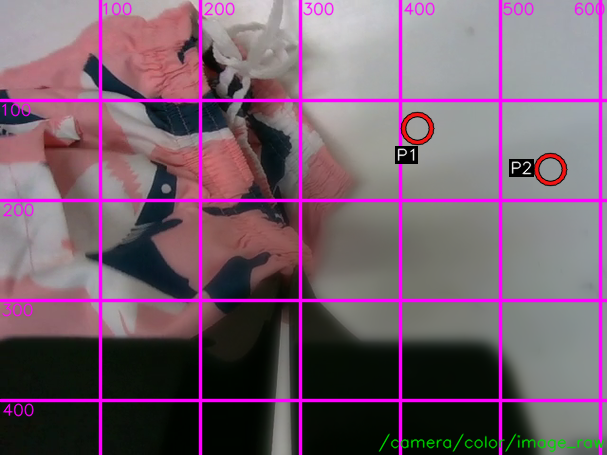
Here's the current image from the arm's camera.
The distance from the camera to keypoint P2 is 0.214m.
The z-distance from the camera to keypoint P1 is 0.218m.
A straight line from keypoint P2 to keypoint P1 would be 0.080m long.
